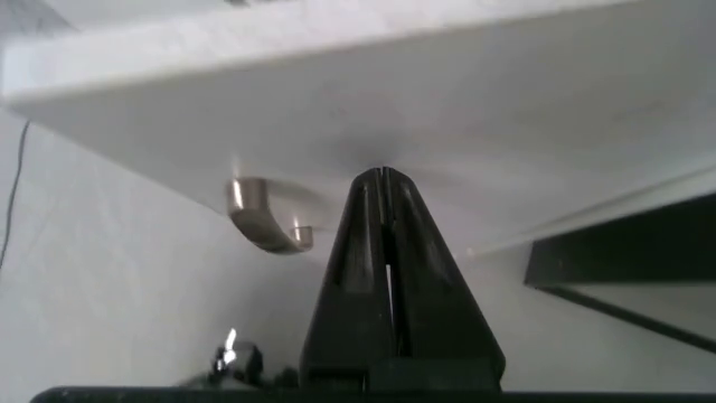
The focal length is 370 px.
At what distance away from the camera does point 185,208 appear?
2.768 ft

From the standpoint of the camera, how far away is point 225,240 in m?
0.832

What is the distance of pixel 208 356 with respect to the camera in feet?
2.592

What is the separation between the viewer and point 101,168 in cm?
87.8

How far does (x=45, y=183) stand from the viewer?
34.51 inches

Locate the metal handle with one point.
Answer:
[263, 218]

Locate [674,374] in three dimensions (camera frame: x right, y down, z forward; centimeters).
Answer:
(71.2, 38.5, 80.8)

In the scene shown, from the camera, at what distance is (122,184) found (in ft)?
2.823

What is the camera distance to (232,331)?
31.13 inches

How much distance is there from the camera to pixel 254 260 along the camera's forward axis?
2.704ft

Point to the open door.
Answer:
(449, 101)
